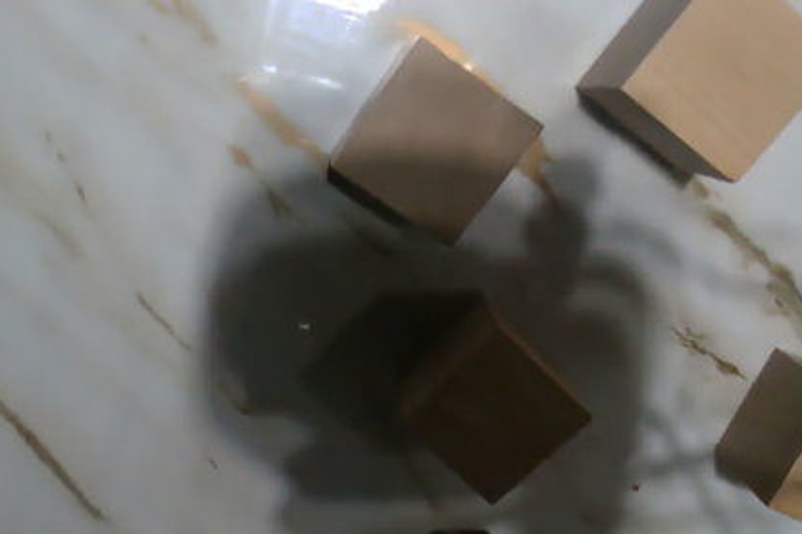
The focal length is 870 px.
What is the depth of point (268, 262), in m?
0.41
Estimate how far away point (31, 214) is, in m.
0.41
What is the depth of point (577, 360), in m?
0.42
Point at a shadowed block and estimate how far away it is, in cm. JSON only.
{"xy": [495, 413], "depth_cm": 36.7}
